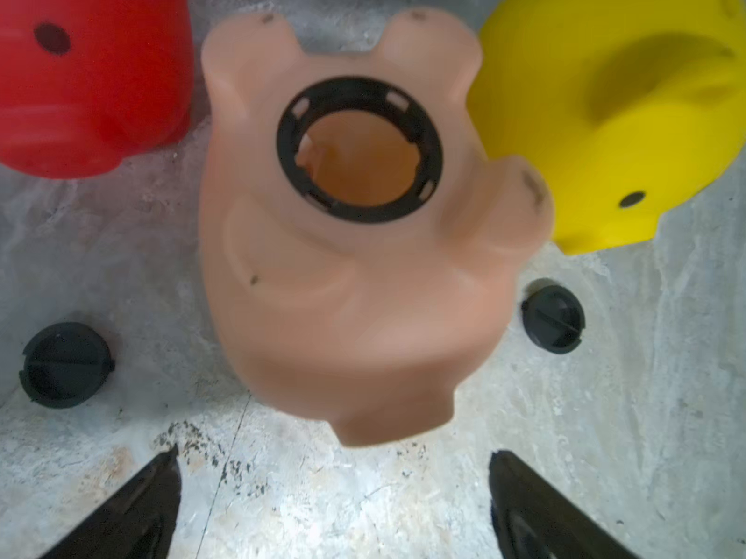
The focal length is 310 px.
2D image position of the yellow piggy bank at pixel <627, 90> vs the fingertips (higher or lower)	Higher.
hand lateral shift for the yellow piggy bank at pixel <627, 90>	96 mm to the right.
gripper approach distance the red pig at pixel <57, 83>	44 mm.
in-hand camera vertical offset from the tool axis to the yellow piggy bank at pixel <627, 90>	95 mm up.
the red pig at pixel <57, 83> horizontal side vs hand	Left.
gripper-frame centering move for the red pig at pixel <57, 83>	80 mm to the left and 96 mm up.
